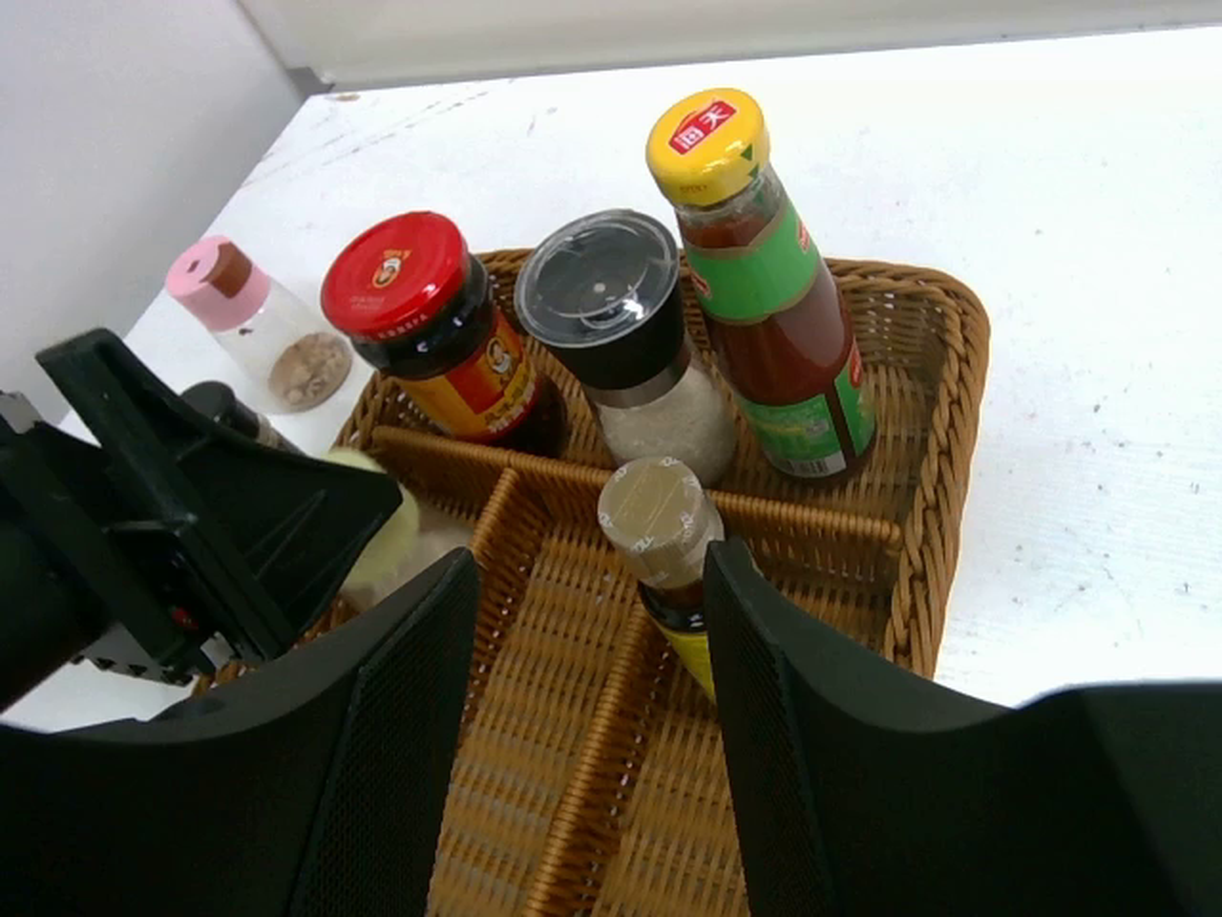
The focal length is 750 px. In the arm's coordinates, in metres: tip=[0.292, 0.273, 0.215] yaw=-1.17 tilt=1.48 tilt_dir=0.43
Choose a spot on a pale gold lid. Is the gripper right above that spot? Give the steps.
Pale gold lid: pixel (659, 520)
Where the gripper would land: (757, 767)
Offset right in the image ≈ 0.005 m, ignoring height (the point only appears left of the landing spot because of the viewpoint)
Offset up in the image ≈ 0.028 m
Image right, in the arm's axes = (cos(yaw), sin(yaw)) = (cos(-1.17), sin(-1.17)) = (0.390, -0.921)
Image up, in the arm's axes = (-sin(yaw), cos(yaw)) = (0.921, 0.390)
Move = offset right · image right + offset up · image up = 0.005 · (0.390, -0.921) + 0.028 · (0.921, 0.390) = (0.028, 0.006) m
Target = tip + move = (0.292, 0.273) + (0.028, 0.006) = (0.320, 0.279) m
Length of the move = √(0.028² + 0.006²) = 0.029 m
Lined up (within 0.02 m)? 0.029 ≥ 0.02, so no
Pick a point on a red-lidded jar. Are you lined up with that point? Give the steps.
Red-lidded jar: pixel (405, 291)
Where the gripper would land: (757, 767)
Offset right in the image ≈ -0.096 m
Offset up in the image ≈ 0.157 m
Image right, in the arm's axes = (cos(yaw), sin(yaw)) = (cos(-1.17), sin(-1.17)) = (0.390, -0.921)
Image up, in the arm's axes = (-sin(yaw), cos(yaw)) = (0.921, 0.390)
Move = offset right · image right + offset up · image up = -0.096 · (0.390, -0.921) + 0.157 · (0.921, 0.390) = (0.107, 0.150) m
Target = tip + move = (0.292, 0.273) + (0.107, 0.150) = (0.399, 0.423) m
Length of the move = √(0.107² + 0.150²) = 0.184 m
Lined up (within 0.02 m)? 0.184 ≥ 0.02, so no
